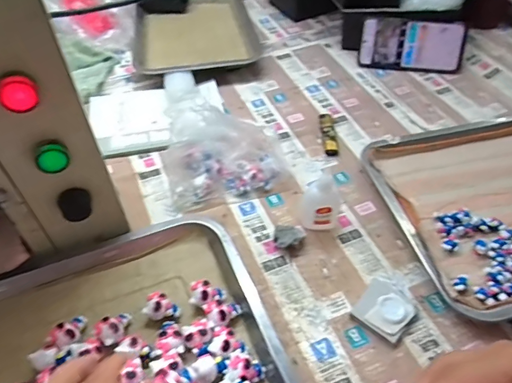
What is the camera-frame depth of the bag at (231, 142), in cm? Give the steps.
Edge pixels: (187, 71), (187, 212)
Real size across the line of sight ≈ 17.3 cm
Size in pixels = 212 - 71 = 141 px
Focal length ≈ 420 px
Distance from the camera = focal length · real size / size in pixels = 420 · 17.3 / 141 = 51.5 cm
